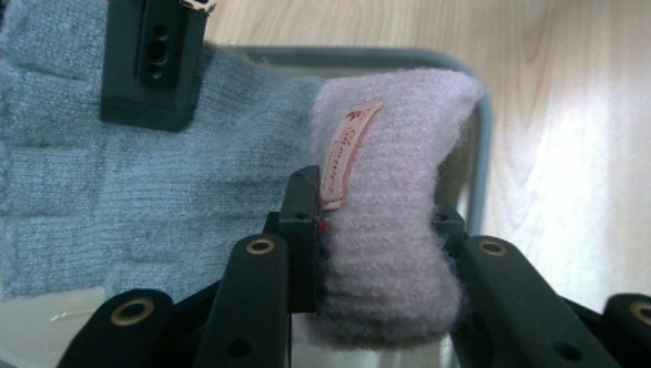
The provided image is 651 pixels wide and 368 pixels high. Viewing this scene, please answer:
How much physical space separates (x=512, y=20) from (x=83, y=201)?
282mm

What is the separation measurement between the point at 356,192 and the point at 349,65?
0.21 meters

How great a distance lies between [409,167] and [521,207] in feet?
0.54

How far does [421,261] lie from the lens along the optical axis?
7.0 centimetres

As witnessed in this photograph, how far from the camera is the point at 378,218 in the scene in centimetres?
7.8

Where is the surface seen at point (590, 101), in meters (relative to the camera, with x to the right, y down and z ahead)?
(0.171, -0.053, 0.213)

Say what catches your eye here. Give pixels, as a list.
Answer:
- knitted glove (191, 177)

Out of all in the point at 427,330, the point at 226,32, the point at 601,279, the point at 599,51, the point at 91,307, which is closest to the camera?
the point at 427,330

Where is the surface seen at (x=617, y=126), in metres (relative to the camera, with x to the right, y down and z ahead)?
(0.182, -0.036, 0.205)

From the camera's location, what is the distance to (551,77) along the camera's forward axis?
0.22 meters

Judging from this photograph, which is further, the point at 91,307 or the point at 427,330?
the point at 91,307

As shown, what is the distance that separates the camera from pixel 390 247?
7.3cm

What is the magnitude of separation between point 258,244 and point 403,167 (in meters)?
0.04

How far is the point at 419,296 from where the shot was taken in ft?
0.22

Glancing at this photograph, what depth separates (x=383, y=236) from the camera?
0.247ft

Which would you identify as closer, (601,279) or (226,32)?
(601,279)

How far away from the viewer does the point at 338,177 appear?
0.09 metres

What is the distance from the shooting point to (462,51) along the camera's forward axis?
0.24m
